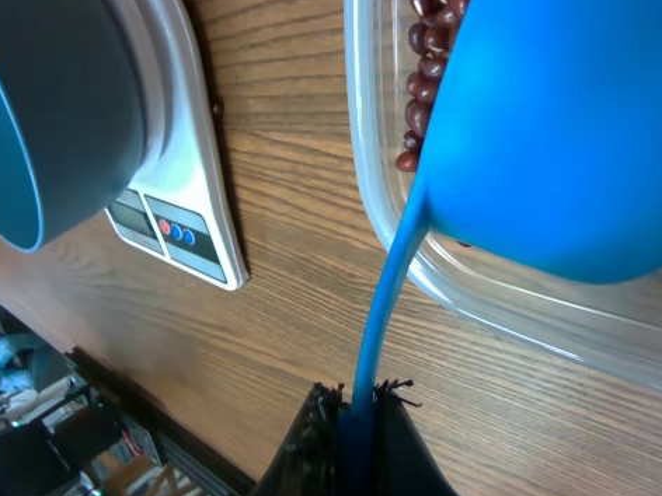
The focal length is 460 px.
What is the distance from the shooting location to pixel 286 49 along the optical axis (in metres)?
0.214

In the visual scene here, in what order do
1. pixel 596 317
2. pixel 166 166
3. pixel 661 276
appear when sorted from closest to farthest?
pixel 661 276, pixel 596 317, pixel 166 166

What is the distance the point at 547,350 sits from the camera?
0.189m

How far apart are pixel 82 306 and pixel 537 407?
1.890 ft

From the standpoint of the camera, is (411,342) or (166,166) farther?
(166,166)

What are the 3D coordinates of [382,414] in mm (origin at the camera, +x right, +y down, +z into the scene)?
(9, 28, 77)

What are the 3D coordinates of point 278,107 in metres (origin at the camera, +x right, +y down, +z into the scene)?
(-0.026, -0.072, 0.233)

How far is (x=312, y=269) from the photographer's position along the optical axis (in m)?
0.271

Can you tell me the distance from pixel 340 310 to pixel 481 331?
89 mm

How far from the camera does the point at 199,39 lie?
9.85 inches

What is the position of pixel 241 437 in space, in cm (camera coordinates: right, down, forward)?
(-8.5, 18.5, 45.0)

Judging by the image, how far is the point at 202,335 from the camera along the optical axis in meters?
0.408

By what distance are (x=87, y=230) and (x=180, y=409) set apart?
222 mm

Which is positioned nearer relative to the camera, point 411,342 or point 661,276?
point 661,276

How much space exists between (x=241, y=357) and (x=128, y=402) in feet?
1.005

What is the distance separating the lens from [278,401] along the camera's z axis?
1.204 feet

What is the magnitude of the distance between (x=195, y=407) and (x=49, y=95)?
0.388m

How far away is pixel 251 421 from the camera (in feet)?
1.369

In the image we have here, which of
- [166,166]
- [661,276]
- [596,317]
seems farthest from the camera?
[166,166]

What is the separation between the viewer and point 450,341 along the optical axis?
8.78 inches

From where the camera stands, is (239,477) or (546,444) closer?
(546,444)

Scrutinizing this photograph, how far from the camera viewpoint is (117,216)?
374mm

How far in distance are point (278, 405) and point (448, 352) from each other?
191mm
